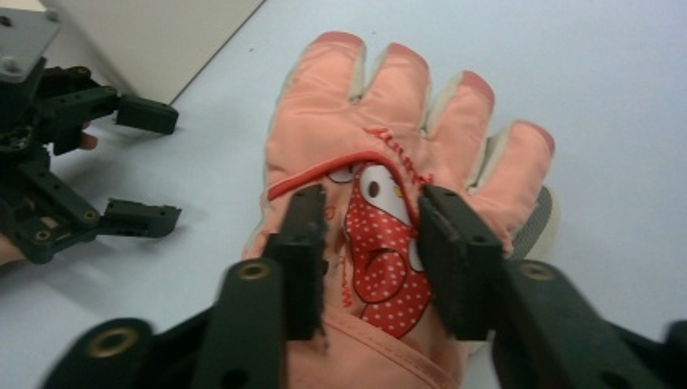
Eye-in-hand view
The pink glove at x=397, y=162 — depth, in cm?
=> The distance between the lens and the pink glove at x=397, y=162 is 12.0 centimetres.
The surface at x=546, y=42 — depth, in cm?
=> The distance between the lens and the surface at x=546, y=42 is 26.8 centimetres.
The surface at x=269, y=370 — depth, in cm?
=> The distance between the lens and the surface at x=269, y=370 is 4.8 centimetres.
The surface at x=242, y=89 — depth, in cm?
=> The distance between the lens and the surface at x=242, y=89 is 29.5 centimetres.
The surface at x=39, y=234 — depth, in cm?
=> The distance between the lens and the surface at x=39, y=234 is 17.5 centimetres.
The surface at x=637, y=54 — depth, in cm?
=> The distance between the lens and the surface at x=637, y=54 is 24.8 centimetres.
